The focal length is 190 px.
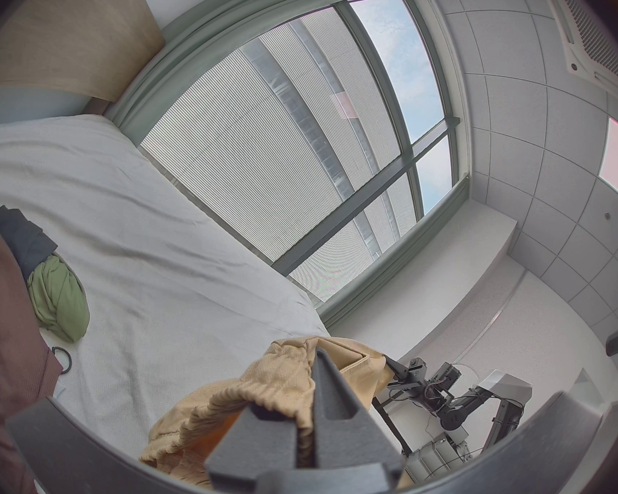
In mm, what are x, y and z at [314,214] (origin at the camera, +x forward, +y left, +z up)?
(1559, -51, 274)

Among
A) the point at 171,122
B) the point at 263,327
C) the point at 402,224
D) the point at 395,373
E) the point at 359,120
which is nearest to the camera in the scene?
the point at 395,373

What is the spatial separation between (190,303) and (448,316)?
229.7cm

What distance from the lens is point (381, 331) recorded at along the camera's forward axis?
188.4cm

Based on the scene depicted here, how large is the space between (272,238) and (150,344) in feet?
4.143

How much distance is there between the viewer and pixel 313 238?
158.0 cm

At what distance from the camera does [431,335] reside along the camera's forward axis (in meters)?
1.719

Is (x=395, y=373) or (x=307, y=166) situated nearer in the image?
(x=395, y=373)

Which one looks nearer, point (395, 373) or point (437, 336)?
point (395, 373)

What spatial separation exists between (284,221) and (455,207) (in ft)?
7.544

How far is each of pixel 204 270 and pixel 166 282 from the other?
20.4 centimetres

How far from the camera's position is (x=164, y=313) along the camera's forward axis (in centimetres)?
33.3

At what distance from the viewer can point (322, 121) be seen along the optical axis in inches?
46.00

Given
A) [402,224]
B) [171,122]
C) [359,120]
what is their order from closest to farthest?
[171,122], [359,120], [402,224]

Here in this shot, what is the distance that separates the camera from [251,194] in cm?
122.8

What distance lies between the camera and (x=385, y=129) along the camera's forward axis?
4.655 ft

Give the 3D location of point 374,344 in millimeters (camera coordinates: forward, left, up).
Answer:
(1840, -723, -1062)

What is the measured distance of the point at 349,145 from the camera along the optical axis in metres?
1.354

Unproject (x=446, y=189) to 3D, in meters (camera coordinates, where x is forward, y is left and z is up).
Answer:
(2.179, -1.891, 0.792)

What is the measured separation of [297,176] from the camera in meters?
1.316

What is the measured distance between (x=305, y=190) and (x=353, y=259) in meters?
0.879

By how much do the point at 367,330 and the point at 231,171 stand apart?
2050mm

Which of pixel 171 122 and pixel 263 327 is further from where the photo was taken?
pixel 171 122
